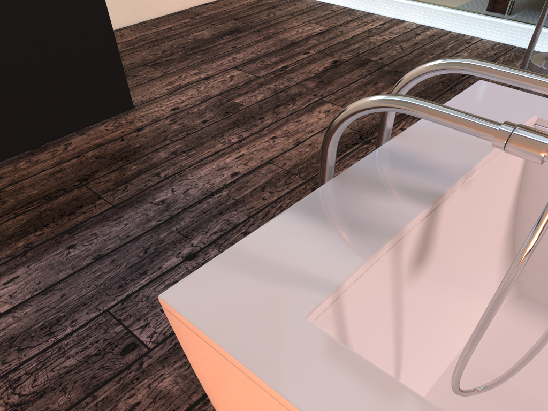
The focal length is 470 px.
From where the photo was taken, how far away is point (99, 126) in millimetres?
2226

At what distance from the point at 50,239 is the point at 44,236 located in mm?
30

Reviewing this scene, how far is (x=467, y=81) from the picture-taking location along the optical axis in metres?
2.54

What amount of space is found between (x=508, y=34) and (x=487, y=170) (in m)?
2.64

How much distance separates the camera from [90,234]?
1641 mm

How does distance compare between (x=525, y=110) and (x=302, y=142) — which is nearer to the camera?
(x=525, y=110)

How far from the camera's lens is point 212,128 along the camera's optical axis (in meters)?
2.19

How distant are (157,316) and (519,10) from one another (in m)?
2.78

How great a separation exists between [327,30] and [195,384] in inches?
106

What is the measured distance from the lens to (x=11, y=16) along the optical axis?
69.8 inches

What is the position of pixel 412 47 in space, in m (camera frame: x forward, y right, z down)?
(2.93, 0.86, -1.10)

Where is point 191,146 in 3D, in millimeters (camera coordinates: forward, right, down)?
(2069, -361, -338)

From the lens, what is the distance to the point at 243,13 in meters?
3.52

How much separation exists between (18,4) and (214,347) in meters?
1.82

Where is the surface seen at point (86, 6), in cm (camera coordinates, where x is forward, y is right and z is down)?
(196, -77, -90)

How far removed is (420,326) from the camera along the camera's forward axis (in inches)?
30.6

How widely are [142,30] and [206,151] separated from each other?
170 centimetres

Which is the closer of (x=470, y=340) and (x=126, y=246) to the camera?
(x=470, y=340)

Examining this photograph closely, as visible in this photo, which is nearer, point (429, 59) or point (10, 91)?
point (10, 91)

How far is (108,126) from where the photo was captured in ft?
7.30

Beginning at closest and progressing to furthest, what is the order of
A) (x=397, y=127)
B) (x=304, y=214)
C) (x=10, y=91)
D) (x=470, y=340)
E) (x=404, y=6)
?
(x=470, y=340) → (x=304, y=214) → (x=10, y=91) → (x=397, y=127) → (x=404, y=6)

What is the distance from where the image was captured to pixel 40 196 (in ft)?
5.93

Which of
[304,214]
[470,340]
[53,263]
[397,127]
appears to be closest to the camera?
[470,340]
